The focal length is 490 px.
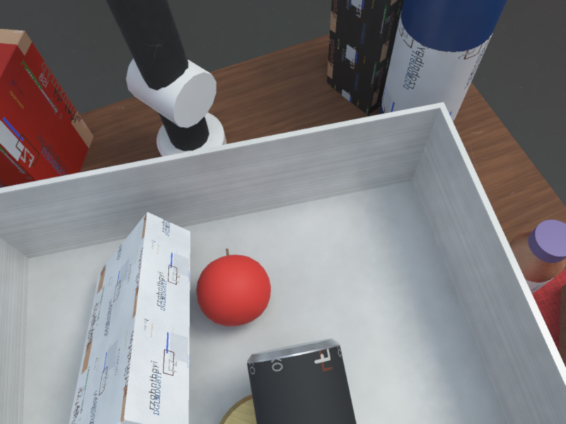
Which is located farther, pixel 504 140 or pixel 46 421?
pixel 504 140

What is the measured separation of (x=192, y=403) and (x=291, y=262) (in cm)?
15.2

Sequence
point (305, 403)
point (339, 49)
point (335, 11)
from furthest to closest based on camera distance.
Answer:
point (339, 49) → point (335, 11) → point (305, 403)

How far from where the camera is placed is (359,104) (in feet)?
1.780

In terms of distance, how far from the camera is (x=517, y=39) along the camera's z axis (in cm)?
155.7

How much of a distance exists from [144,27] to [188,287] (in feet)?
0.634

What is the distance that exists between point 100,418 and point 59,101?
1.023 ft

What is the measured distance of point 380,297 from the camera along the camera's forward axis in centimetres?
44.7

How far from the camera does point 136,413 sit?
277 millimetres

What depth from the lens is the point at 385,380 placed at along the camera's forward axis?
1.360 ft

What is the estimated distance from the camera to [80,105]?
1.504 meters

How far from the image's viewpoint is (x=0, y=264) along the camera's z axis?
42.5cm

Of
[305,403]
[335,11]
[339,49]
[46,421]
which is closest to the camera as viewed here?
[305,403]

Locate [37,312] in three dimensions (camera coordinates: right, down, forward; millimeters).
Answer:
(-228, 94, 453)

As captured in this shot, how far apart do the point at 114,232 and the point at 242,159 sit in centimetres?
15.7

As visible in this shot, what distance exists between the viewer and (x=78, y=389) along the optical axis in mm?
349

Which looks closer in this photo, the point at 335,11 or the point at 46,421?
the point at 46,421

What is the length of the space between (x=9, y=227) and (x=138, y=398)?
227 mm

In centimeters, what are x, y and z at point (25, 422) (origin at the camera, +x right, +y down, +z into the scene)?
(-21.7, 17.8, 41.0)

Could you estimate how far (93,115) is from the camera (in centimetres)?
56.1

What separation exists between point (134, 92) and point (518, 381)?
38.9cm

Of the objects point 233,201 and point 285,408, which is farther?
point 233,201

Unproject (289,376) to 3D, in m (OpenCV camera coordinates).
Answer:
(0.004, 0.103, 0.307)
